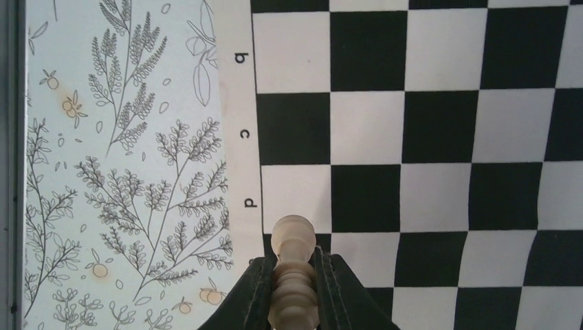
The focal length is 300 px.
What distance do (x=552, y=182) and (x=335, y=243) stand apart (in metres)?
0.12

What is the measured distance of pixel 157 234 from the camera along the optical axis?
0.17m

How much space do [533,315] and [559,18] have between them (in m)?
0.16

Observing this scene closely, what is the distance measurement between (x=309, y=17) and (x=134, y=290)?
0.18m

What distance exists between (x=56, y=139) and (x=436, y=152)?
202 mm

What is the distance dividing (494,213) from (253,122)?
0.456 ft

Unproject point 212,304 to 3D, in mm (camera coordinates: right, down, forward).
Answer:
(-48, 83, 178)

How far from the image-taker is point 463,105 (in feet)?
0.48

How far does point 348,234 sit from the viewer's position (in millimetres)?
164

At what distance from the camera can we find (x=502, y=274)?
16.7 cm

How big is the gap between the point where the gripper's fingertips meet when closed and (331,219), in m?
0.07

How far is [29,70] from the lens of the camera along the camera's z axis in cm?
14.9

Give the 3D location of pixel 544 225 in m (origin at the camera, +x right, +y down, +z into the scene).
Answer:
(0.138, 0.032, 0.160)

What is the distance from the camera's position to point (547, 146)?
15.1cm

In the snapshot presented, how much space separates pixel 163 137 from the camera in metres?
0.16

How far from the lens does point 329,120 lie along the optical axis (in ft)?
0.49

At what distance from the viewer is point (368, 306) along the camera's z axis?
0.06m

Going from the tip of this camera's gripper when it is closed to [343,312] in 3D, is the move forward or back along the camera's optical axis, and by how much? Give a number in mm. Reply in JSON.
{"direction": "back", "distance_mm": 35}

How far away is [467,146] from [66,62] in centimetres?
21.0

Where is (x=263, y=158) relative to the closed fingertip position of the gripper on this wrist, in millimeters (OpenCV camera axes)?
(-17, -39, 60)

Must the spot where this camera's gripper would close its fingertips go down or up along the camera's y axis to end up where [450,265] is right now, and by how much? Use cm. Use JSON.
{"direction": "down", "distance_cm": 2.2}

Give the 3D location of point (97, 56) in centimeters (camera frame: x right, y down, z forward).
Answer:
(-9.9, -5.6, 14.7)
